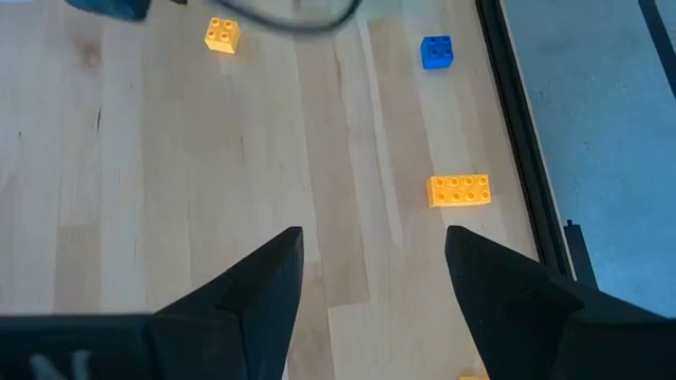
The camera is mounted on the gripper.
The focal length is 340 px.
Relative to the yellow-orange block seen at (454, 190), is steering to the right a move toward or away from it?
[1] away from
[2] toward
2

If the gripper swept sideways toward the blue block seen at (435, 46), which of its sides, left or right, would the gripper reach last, as seen from the camera?
[1] right
[2] left
1

